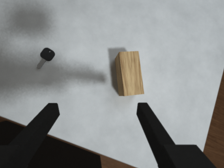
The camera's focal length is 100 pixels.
The block at <129, 74> lies ahead of the gripper tips, along the gripper axis, by 70 millimeters.
The approach-axis offset between the TCP and the key at <45, 56> is 96 millimeters.
The left-right offset of the block at <129, 74> with respect to the end effector is 49 millimeters right.
With respect to the fingers, the key at <45, 56> is located on the left.
